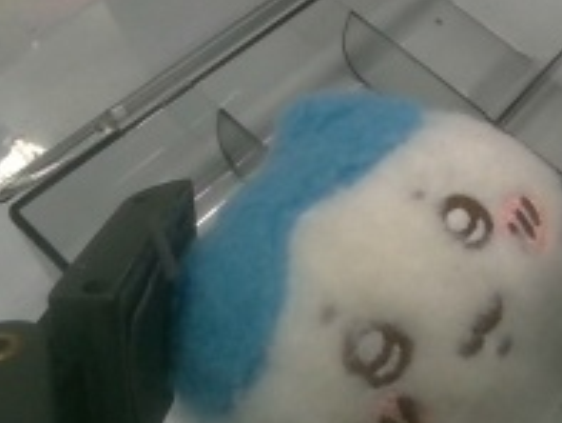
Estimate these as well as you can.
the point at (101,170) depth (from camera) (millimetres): 146
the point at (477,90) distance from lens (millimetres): 221
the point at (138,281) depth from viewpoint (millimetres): 73
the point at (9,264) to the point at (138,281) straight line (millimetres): 113
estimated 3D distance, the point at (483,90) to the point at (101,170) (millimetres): 143
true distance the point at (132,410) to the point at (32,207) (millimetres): 75
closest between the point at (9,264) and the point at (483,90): point at (9,264)
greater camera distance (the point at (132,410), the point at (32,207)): point at (32,207)
